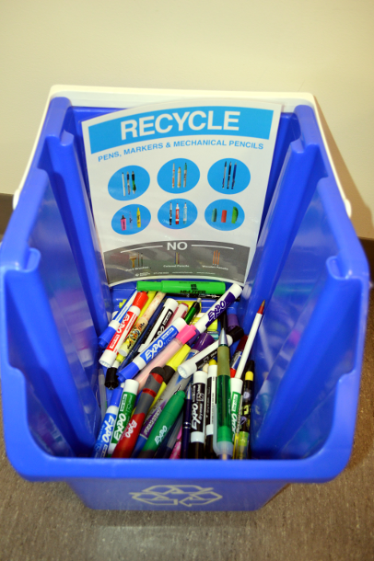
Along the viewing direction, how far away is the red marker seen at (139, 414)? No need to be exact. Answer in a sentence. The range from the camera to the red marker seen at (139, 414) is 516 mm.
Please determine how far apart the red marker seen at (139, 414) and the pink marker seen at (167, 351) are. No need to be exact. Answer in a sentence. A straight line from the red marker seen at (139, 414) to the pink marker seen at (167, 351) would be 82 mm long.
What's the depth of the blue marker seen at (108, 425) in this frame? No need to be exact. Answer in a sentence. From the lens, the blue marker seen at (108, 425) is about 528 mm away.
